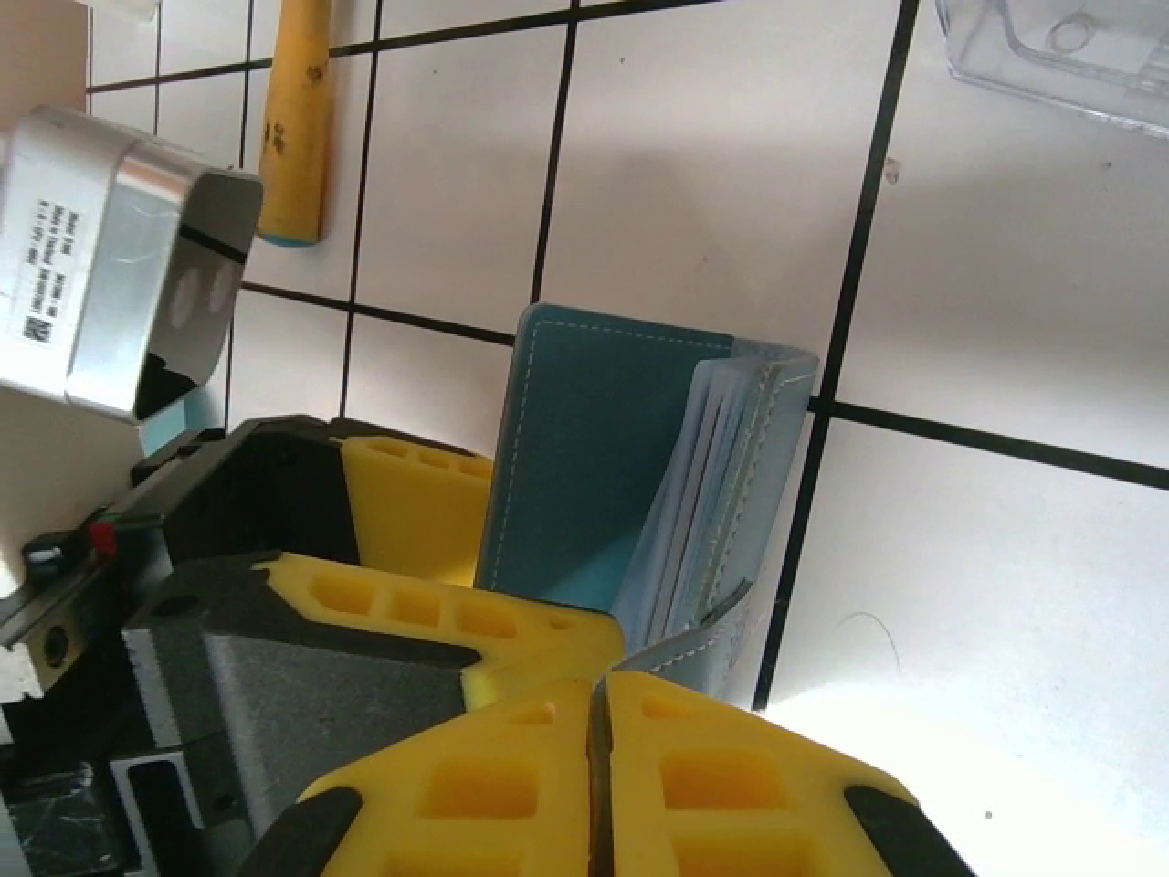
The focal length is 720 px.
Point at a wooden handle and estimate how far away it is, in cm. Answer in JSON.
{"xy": [298, 114], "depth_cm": 27.6}
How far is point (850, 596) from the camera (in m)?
0.176
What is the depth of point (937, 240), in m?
0.158
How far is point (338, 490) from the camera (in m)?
0.176
